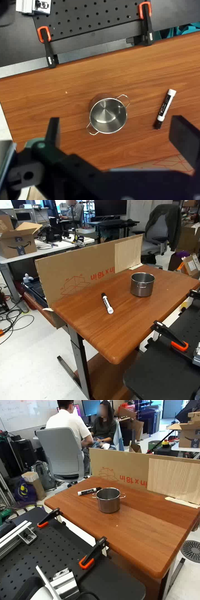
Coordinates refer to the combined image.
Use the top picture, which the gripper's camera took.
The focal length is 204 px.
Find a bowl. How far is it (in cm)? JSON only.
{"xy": [108, 115], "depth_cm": 57.8}
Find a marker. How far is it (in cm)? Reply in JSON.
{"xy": [165, 108], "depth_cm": 58.2}
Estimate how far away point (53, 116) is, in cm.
58.7
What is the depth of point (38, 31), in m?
0.54
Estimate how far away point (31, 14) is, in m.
0.52
